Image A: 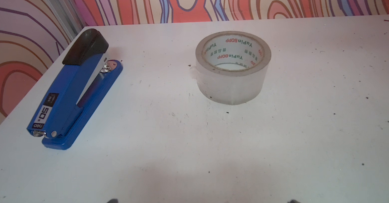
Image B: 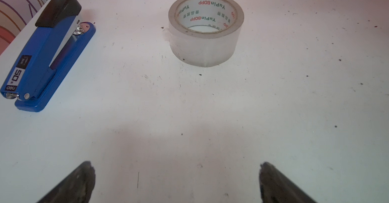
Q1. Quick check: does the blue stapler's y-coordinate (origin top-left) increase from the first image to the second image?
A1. no

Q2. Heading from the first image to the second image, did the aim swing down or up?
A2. down

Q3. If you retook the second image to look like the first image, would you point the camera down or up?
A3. up

